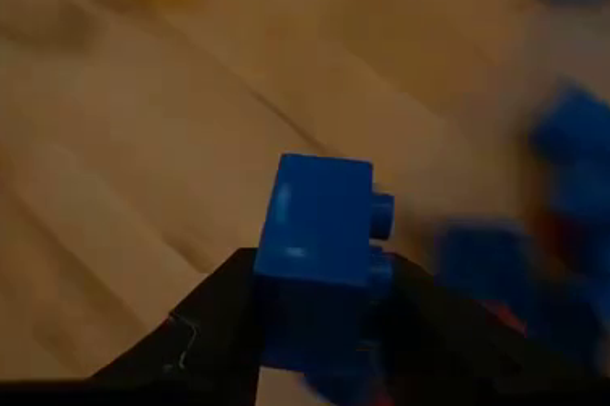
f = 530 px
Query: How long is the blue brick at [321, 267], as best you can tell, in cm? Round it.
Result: Somewhere around 4 cm.
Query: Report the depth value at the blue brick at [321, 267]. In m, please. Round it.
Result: 0.09 m or so.
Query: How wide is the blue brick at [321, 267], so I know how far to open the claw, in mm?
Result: 24 mm, roughly.
